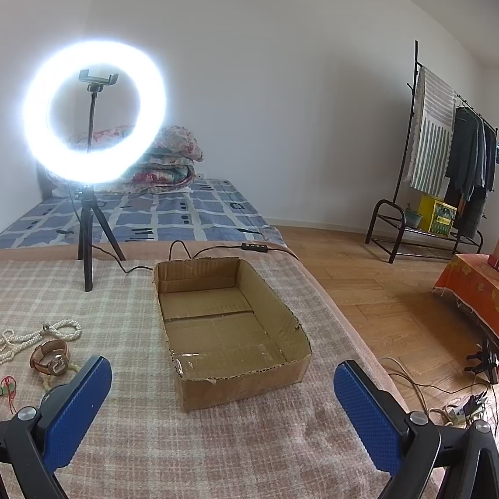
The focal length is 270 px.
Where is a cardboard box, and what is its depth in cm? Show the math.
Location: (235, 343)
Endpoints: (165, 339), (290, 311)
Span in pixels = √((290 - 165)² + (339 - 311)²) = 128 px
True span ≈ 18.7 cm
Depth = focal length · true span / span in pixels = 270 · 18.7 / 128 = 39.4 cm
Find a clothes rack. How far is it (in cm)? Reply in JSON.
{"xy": [403, 228], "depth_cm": 145.8}
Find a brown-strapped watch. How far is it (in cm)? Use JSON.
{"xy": [43, 354], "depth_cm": 32.1}
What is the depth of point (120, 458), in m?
0.224
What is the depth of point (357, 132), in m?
1.595
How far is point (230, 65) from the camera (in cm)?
128.8
